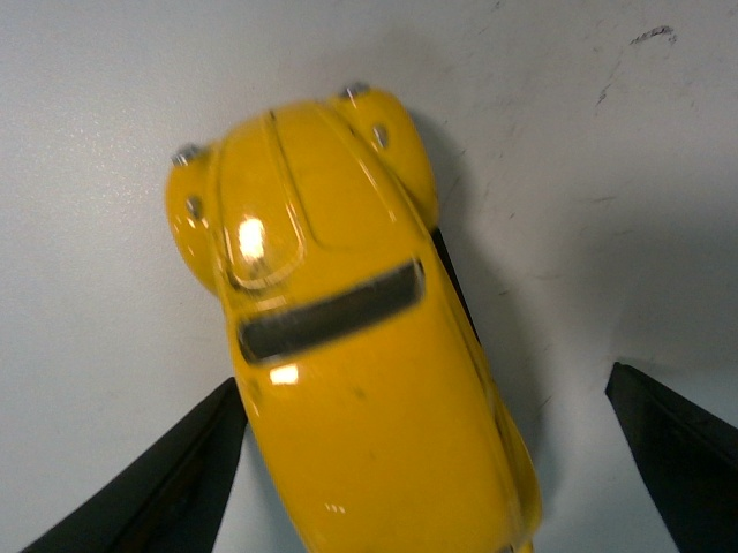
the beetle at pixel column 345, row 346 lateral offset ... Left by 1.2 cm.
